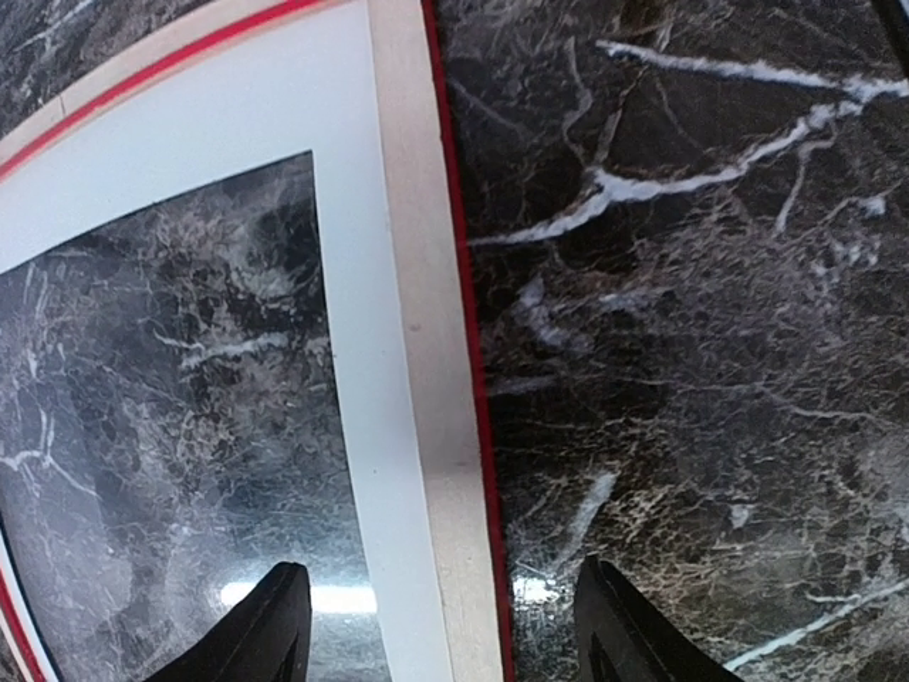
(1) side-to-side offset of the pane seen at 172,439 from fingertips
(A) 10.2 centimeters to the right (B) 10.2 centimeters to the left
Solution: B
(2) Estimate depth: the pane seen at 172,439.
(A) 47.4 centimeters (B) 9.5 centimeters (C) 16.2 centimeters (D) 27.7 centimeters
Solution: C
